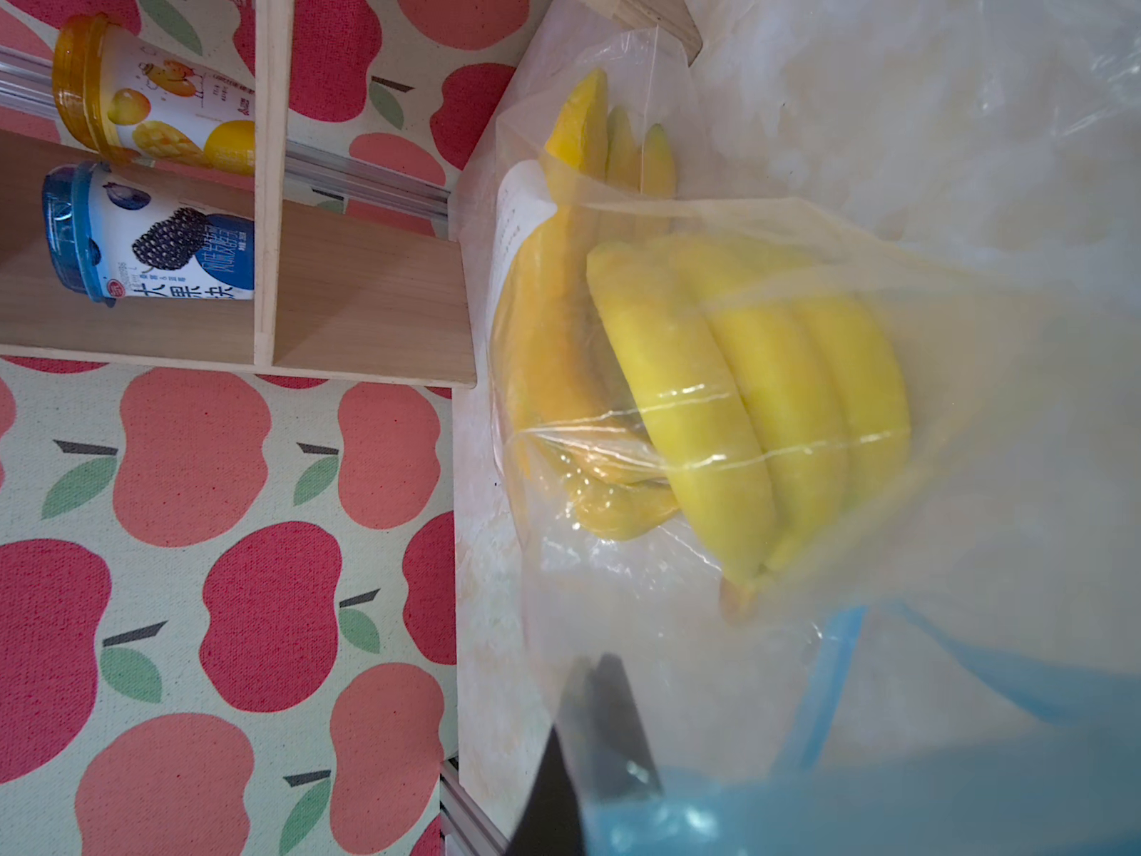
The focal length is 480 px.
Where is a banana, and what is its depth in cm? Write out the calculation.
Pixel: (665, 346)
Edges: (645, 424), (737, 386)
Apparent size = sqrt((737 - 645)**2 + (424 - 386)**2) = 100 px
Actual size ~ 2.9 cm
Distance from the camera = focal length * actual size / apparent size = 480 * 2.9 / 100 = 13.9 cm
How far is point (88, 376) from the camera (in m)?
0.498
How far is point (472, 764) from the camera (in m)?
0.527
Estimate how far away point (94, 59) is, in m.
0.336
